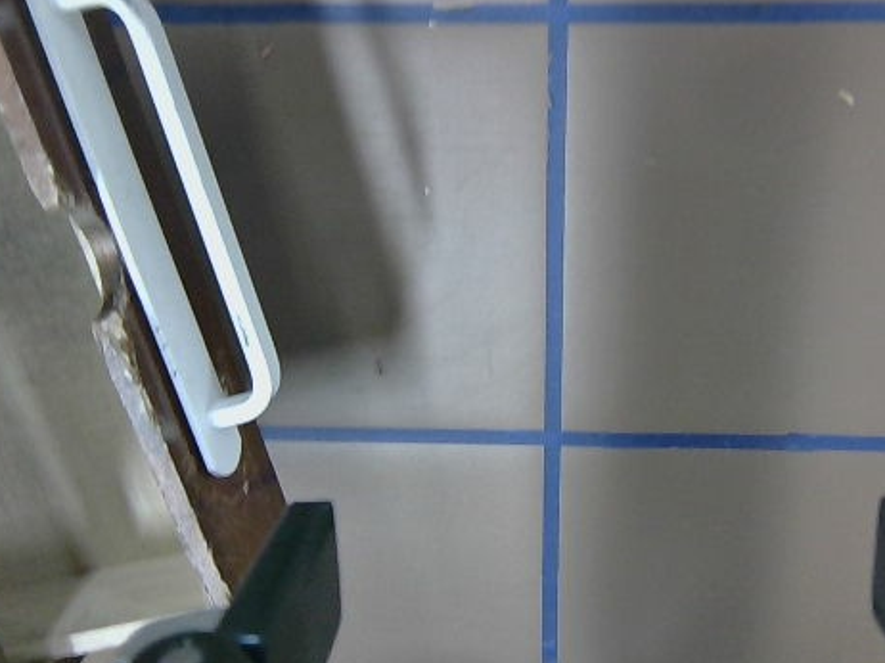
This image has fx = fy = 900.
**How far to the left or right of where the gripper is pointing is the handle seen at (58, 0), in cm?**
17.7 left

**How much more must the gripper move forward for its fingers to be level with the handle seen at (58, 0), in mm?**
162

